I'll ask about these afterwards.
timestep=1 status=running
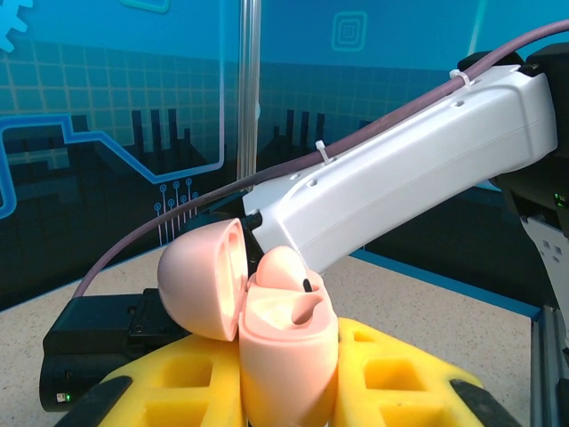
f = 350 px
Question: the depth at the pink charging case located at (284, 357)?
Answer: 0.061 metres.

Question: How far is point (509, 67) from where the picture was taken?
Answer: 0.195 metres.

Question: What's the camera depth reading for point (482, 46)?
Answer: 0.605 metres.

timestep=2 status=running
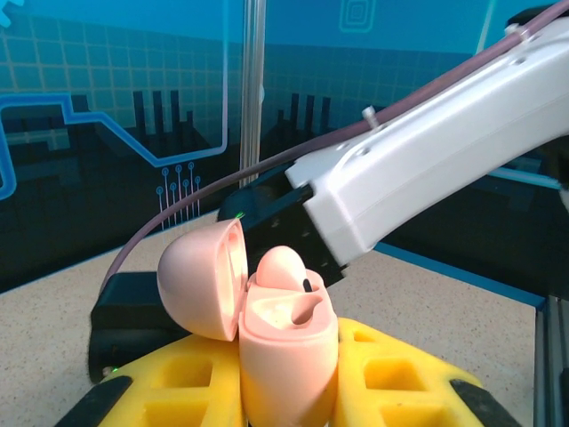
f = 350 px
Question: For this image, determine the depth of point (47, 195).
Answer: 0.582 metres.

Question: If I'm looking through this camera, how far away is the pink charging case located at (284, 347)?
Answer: 0.061 metres.

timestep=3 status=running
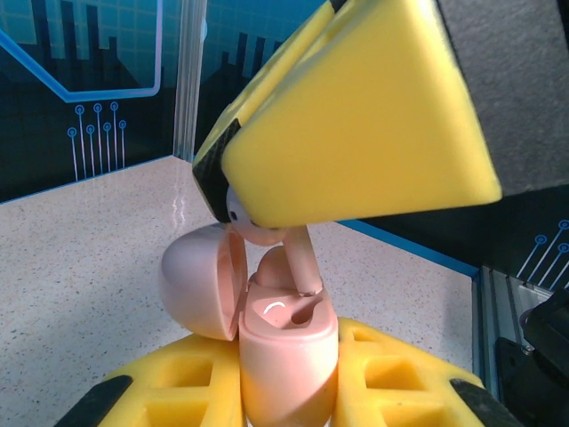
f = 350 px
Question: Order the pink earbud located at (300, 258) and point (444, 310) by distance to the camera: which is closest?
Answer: The pink earbud located at (300, 258).

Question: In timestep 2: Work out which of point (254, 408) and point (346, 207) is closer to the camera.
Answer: Point (254, 408).

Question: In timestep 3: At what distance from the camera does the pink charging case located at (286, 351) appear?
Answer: 0.061 metres.

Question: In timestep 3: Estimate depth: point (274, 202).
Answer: 0.056 metres.

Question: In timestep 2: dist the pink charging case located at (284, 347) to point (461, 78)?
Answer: 0.195 metres.

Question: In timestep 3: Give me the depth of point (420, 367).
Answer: 0.064 metres.

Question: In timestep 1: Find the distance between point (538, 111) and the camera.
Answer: 0.186 metres.

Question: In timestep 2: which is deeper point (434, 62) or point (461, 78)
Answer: Point (434, 62).

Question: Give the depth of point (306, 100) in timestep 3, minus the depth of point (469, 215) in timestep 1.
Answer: -0.639 metres.

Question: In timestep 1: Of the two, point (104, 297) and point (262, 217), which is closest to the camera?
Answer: Point (262, 217).

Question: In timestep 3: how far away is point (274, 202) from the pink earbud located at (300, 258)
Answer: 0.024 metres.

